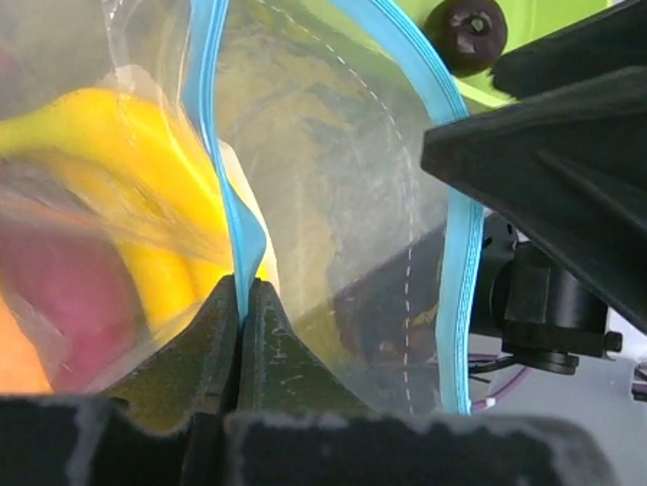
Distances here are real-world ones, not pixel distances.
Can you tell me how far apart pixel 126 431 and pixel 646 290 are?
14.6 cm

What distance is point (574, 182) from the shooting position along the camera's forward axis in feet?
0.502

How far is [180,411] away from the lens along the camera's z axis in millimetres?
73

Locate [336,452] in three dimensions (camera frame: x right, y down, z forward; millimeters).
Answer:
(1, 11, 33)

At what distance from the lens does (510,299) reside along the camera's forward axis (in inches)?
17.23

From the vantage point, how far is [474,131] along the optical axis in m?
0.163

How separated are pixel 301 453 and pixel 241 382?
56mm

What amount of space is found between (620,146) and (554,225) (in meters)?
0.028

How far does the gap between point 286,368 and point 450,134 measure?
0.317 feet

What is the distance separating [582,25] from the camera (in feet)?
0.609

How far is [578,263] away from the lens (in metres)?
0.162

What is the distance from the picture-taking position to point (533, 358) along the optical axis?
43.1 cm

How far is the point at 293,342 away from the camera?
0.337 feet

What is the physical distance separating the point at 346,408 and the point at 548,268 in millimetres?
371

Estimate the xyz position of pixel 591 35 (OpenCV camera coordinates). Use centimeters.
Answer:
(7.8, -6.0, 18.4)

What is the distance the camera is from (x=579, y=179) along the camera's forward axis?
5.98 inches

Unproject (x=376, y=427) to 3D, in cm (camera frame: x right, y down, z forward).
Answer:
(0.3, 1.0, 3.4)

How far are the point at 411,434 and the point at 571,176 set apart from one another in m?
0.133
